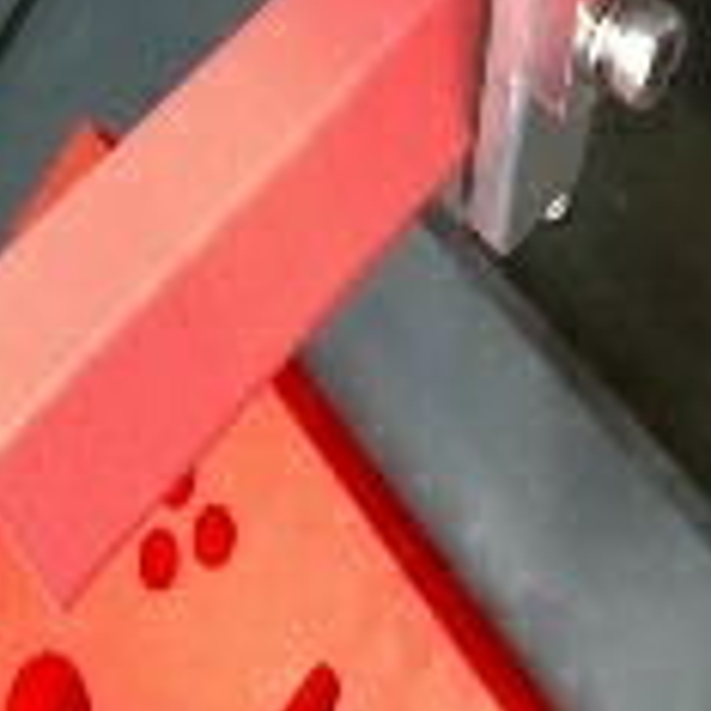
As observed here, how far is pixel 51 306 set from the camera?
0.374 ft

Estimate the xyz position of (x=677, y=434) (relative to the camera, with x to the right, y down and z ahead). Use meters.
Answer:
(0.098, 0.018, 0.291)

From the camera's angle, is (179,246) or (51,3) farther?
(51,3)

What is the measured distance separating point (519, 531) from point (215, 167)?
0.212m

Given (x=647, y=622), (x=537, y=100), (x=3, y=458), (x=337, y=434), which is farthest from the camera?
(x=337, y=434)

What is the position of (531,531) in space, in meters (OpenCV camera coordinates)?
(0.057, 0.043, 0.311)

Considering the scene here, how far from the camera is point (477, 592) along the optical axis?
1.034 ft

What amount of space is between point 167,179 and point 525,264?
20.8cm

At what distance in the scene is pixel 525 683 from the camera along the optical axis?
297 mm

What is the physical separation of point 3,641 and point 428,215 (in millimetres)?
179

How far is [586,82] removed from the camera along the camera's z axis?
4.99 inches

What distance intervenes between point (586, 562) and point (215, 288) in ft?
0.696

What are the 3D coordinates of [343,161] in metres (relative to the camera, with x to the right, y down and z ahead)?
(-0.002, -0.020, 0.129)

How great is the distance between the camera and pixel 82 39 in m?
0.403

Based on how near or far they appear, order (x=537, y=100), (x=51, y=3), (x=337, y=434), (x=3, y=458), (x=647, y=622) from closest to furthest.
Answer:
(x=3, y=458), (x=537, y=100), (x=647, y=622), (x=337, y=434), (x=51, y=3)

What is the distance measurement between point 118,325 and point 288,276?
0.025m

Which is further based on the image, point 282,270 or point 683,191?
point 683,191

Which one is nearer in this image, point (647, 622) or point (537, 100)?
point (537, 100)

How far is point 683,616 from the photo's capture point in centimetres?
29.1

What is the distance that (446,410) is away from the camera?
32.6cm

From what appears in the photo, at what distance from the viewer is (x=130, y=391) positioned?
0.116 meters

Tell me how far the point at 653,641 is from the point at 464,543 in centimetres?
6.3

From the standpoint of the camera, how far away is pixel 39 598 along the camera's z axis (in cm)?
31.8
